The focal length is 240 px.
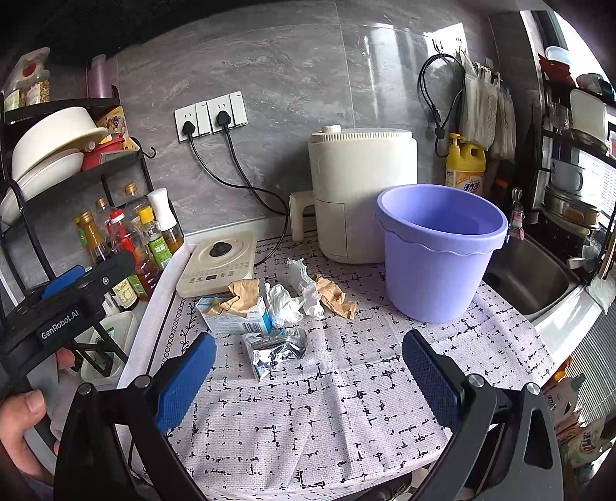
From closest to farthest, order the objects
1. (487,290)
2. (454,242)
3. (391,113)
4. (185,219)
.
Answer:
(454,242) < (487,290) < (391,113) < (185,219)

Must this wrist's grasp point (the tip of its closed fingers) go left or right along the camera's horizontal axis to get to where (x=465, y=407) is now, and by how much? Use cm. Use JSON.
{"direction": "right", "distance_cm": 5.3}

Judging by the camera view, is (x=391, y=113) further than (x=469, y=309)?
Yes

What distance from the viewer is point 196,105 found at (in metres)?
0.423

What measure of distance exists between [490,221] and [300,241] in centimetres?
43.1

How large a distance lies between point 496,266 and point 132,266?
82.9 cm

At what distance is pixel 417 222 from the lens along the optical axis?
388 mm

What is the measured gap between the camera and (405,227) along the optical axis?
247 mm

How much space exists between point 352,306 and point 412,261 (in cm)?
13.3

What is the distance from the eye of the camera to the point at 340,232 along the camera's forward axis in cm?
43.3

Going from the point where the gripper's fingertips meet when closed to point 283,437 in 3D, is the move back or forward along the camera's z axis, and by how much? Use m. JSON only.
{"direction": "forward", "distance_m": 0.089}

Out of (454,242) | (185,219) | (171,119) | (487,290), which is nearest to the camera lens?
(454,242)

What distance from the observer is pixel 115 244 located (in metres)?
0.380

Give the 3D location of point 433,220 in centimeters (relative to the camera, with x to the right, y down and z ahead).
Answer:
(22.5, -7.9, 37.7)

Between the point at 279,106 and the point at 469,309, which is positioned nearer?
the point at 469,309

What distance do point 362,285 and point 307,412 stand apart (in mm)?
248

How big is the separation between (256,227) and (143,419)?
59.3cm

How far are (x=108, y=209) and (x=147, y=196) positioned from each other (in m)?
0.116

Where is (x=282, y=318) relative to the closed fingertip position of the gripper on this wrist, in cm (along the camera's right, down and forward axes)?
(-4.0, 4.5, 22.4)

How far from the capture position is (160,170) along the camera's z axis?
0.498 meters

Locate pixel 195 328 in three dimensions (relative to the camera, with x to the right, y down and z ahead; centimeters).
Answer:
(-20.1, 11.5, 38.0)

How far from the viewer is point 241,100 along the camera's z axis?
0.439 meters

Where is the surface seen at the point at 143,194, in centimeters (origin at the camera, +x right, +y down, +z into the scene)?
(-44.6, -18.8, 50.8)

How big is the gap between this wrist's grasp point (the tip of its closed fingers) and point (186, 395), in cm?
7.5

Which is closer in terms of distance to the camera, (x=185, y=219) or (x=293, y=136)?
(x=293, y=136)

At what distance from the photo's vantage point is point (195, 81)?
0.393 metres

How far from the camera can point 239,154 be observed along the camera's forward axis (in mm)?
521
